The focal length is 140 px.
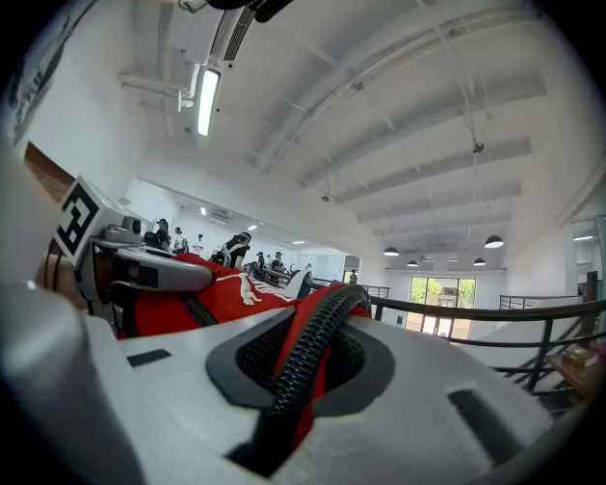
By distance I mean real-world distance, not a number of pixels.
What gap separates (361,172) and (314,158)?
1280 mm

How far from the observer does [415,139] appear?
1.988 meters

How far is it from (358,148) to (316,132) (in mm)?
936

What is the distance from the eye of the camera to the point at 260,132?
2.418 meters

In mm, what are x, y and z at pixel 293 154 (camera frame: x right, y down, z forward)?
(-232, -2113, 3154)

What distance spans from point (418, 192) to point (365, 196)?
158.9 centimetres

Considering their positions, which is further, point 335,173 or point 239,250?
point 335,173

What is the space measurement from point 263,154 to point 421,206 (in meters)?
4.849

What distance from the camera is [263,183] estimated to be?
3.656 metres

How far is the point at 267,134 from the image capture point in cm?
245.4

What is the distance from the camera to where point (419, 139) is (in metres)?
1.955

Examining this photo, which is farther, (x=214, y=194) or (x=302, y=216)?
(x=302, y=216)

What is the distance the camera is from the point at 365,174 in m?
3.411

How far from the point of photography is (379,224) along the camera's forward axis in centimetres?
581.0

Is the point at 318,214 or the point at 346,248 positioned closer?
the point at 318,214

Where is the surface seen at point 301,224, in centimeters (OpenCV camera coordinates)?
(-5.9, -56.0, 438.5)

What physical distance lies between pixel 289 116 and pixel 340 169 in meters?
1.769

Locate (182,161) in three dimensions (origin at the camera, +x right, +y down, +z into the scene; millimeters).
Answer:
(-2853, -1889, 2547)

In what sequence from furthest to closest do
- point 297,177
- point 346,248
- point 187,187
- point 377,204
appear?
point 346,248 → point 377,204 → point 297,177 → point 187,187

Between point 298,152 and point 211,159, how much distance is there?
2149mm

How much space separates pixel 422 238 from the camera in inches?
208.23

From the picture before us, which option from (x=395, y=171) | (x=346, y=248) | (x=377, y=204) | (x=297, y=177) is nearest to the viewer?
(x=395, y=171)

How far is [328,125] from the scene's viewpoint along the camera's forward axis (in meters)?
2.229
